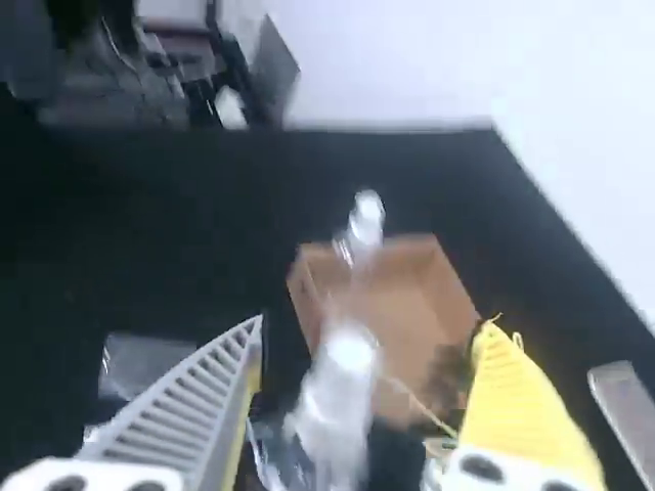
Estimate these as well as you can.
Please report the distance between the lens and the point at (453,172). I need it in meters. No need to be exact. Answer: About 0.70 meters.
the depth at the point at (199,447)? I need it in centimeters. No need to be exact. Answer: About 8 centimeters.
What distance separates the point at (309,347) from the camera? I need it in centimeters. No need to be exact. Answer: About 43 centimeters.
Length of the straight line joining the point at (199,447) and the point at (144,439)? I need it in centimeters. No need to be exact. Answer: About 1 centimeter.
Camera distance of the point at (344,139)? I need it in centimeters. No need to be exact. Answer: About 66 centimeters.
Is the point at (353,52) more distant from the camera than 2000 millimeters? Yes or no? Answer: No.
